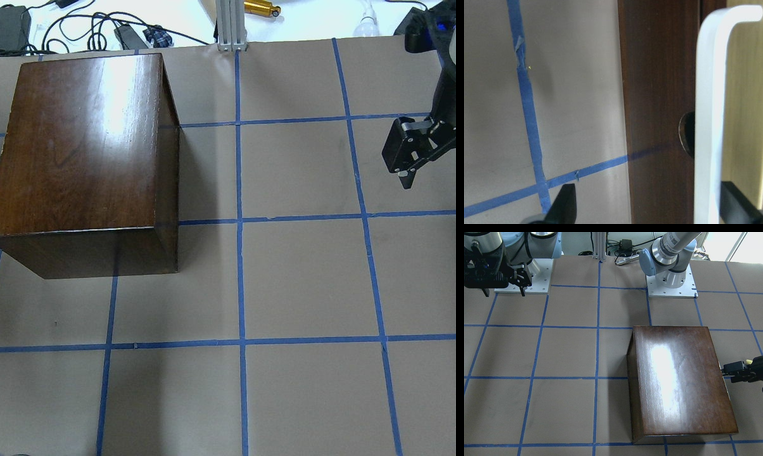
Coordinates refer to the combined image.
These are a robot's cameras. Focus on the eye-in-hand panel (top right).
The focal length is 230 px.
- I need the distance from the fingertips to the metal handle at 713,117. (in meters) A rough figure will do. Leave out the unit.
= 0.07
